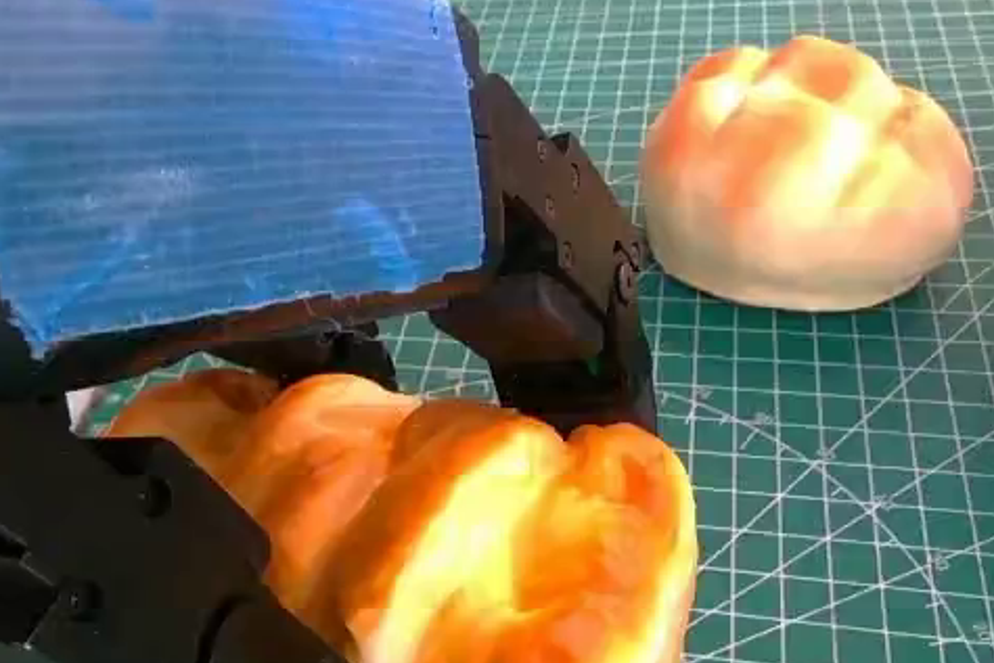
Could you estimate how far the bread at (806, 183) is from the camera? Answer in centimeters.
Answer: About 18 cm.
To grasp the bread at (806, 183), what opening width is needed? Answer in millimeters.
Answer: 75 mm
